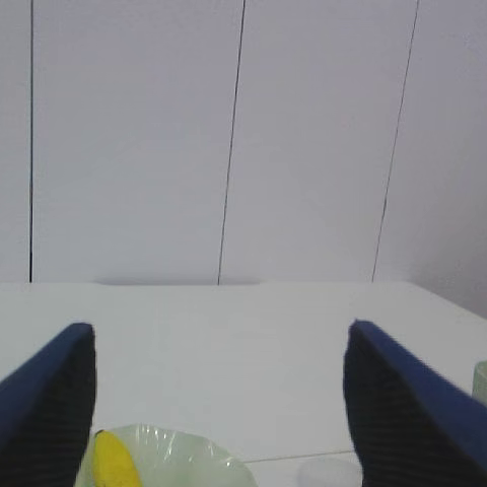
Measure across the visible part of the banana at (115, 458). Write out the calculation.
Real size: about 3.5 cm
Edge pixels: (92, 458), (132, 458)
Size in pixels = 132 - 92 = 40 px
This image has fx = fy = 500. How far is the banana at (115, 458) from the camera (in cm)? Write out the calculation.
Depth = focal length * real size / size in pixels = 500 * 3.5 / 40 = 43.8 cm
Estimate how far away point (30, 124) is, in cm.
94.8
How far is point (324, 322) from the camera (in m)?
0.951
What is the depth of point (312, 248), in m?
1.171
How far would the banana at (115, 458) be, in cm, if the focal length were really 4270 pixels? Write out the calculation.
Depth = focal length * real size / size in pixels = 4270 * 3.5 / 40 = 373.6 cm
